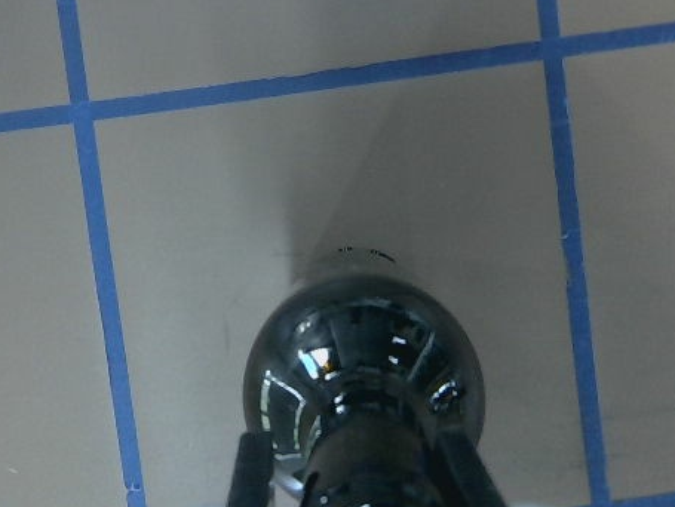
Work out how far pixel (212, 378) is from the camera's viewpoint. Roughly is fine. -> about 360 millimetres
So which is further, pixel (291, 323) or pixel (349, 209)? -> pixel (349, 209)
Compute the depth of pixel (42, 34) in camera coordinates. Roughly is fine. -> about 339 millimetres
Answer this for the image: pixel (276, 374) closer to the camera than pixel (83, 301)? -> yep
What is the direct line distance between pixel (625, 254) and pixel (42, 34)? Roughly is fine. -> about 318 millimetres
